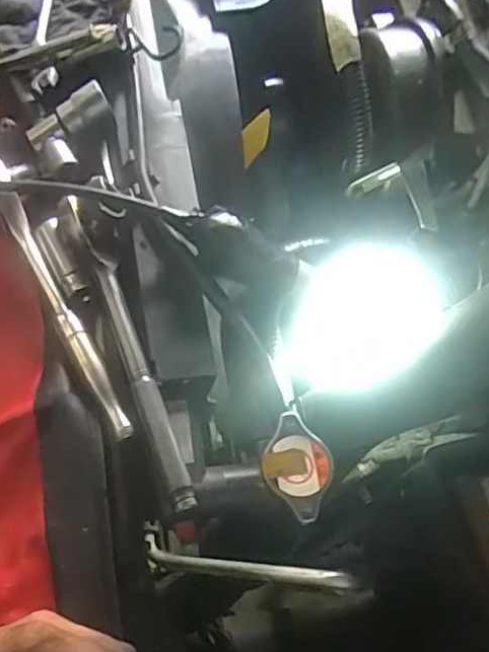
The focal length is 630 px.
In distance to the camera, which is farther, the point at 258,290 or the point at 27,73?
the point at 27,73

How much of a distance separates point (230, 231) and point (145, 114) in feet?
0.46

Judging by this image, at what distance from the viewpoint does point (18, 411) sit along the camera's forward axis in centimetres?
41.9

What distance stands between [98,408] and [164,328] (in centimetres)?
7.2

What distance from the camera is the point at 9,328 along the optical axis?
1.521ft

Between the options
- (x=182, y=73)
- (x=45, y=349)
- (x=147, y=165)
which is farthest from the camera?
(x=182, y=73)

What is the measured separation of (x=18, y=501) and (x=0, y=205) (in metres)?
0.21

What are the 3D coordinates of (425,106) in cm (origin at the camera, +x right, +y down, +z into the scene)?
(13.6, -16.5, 53.0)

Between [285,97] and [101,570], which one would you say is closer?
[101,570]

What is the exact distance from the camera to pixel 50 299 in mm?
443

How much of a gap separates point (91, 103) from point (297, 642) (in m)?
0.53

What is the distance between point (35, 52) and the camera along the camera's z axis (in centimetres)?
50.3

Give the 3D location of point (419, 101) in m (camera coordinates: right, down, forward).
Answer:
(0.131, -0.168, 0.528)

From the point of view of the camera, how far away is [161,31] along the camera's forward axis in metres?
0.54

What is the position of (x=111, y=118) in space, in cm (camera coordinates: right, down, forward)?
(-10.4, -15.8, 50.0)

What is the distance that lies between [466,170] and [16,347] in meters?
0.39

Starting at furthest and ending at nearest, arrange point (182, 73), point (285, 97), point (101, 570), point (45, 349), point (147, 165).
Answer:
point (285, 97)
point (182, 73)
point (147, 165)
point (45, 349)
point (101, 570)

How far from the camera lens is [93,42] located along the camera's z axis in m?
0.50

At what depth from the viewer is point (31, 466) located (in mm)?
404

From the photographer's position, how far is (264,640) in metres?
0.62

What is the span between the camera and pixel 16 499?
0.40m

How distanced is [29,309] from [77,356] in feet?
0.22
